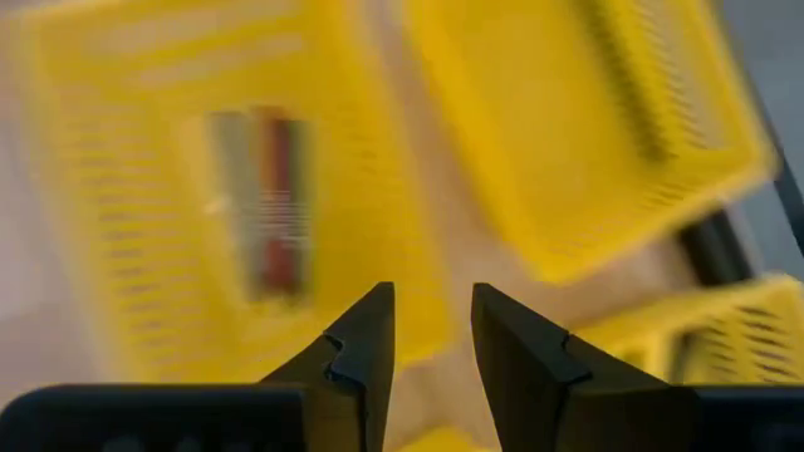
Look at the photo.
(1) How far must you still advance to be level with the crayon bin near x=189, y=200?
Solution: 85mm
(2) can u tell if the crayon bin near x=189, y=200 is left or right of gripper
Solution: left
